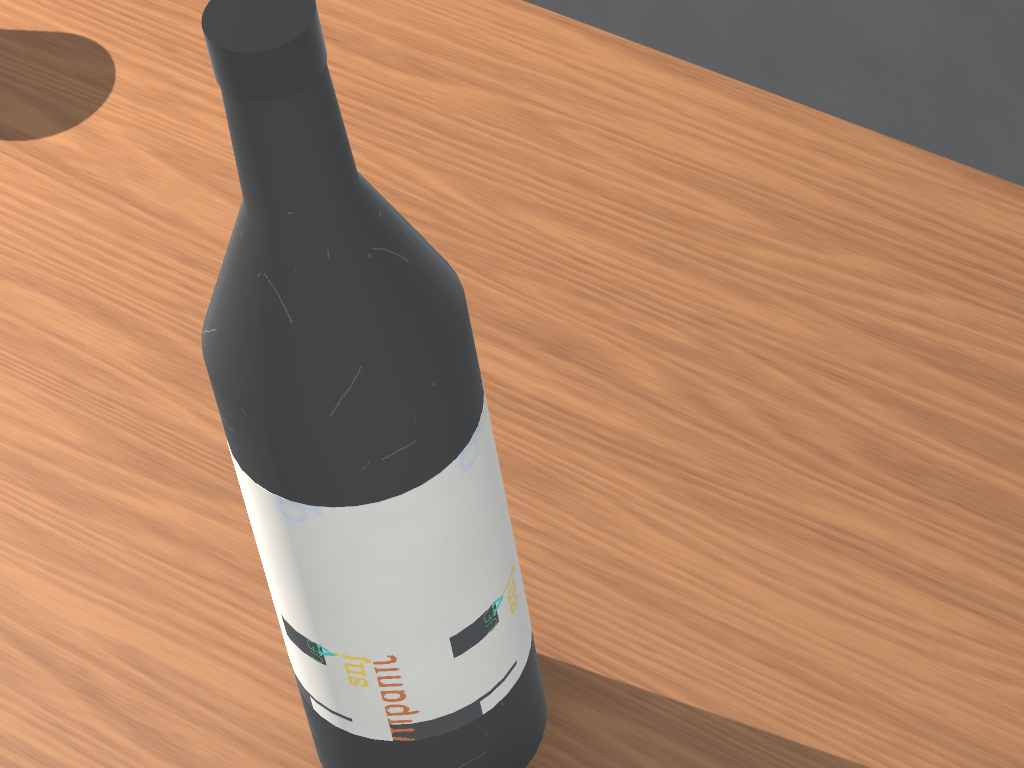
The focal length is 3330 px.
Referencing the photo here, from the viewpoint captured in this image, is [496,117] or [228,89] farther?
[496,117]

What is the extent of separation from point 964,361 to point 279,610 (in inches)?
11.03

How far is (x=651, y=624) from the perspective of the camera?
1.091 metres

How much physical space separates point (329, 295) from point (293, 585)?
0.381 feet

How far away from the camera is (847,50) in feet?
5.219

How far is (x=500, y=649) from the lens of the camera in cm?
101.4

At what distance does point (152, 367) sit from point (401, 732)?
236mm

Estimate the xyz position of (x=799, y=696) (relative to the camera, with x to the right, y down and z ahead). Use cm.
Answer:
(9.2, 10.0, 106.3)

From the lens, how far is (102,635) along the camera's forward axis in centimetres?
111.8

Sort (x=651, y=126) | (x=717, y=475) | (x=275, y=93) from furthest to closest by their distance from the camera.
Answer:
(x=651, y=126)
(x=717, y=475)
(x=275, y=93)

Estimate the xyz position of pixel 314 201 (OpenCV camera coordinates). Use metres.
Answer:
(-0.053, -0.049, 0.887)

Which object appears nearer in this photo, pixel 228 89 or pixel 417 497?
pixel 228 89

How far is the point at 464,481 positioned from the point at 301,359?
0.074 m

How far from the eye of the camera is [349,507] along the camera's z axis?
941 mm

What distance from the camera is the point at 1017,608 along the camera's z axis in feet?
3.529

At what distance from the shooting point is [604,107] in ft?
4.150

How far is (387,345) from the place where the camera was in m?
0.911

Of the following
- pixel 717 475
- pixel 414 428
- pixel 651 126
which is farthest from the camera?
pixel 651 126

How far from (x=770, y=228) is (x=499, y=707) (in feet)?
0.847

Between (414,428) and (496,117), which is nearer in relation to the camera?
(414,428)

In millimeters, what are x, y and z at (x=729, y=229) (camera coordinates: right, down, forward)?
(79, -56, 1211)

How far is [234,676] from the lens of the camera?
3.605 feet

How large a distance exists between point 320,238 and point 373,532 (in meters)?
0.099
